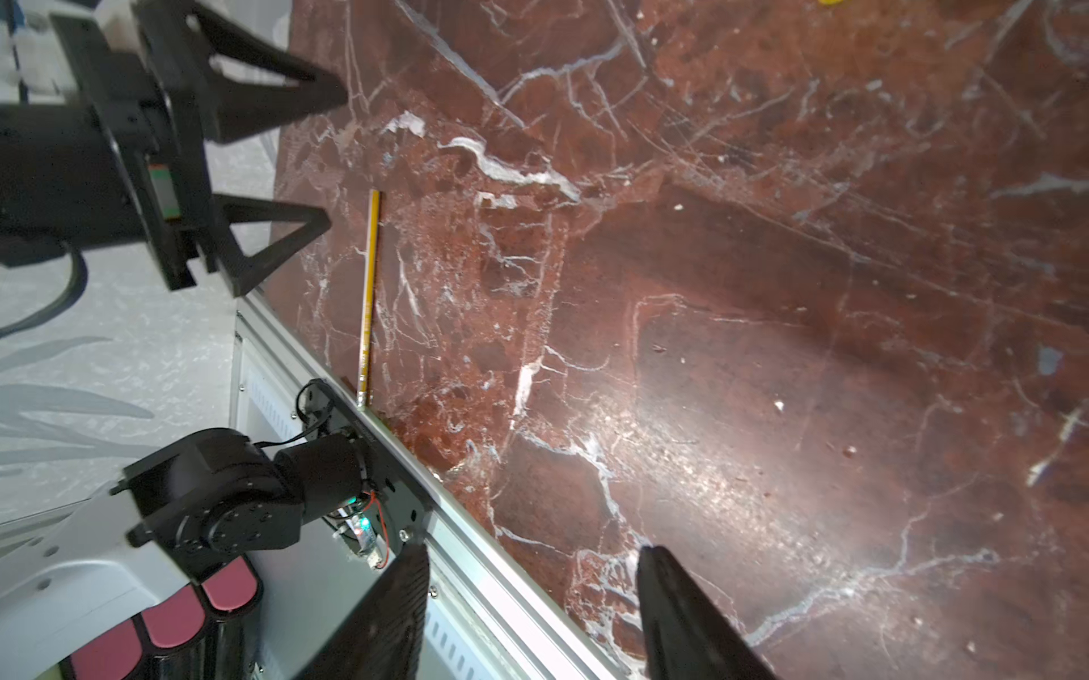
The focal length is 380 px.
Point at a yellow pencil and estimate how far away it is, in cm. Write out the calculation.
Position in the image: (372, 218)
Endpoints: (361, 407), (375, 190)
Size in the image = sqrt((375 - 361)^2 + (407 - 190)^2) = 217 px
Physical size: about 18.4 cm
Depth = focal length * physical size / size in the image = 380 * 18.4 / 217 = 32.2 cm
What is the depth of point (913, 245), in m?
0.143
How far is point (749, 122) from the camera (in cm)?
16.9
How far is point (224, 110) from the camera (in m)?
0.154
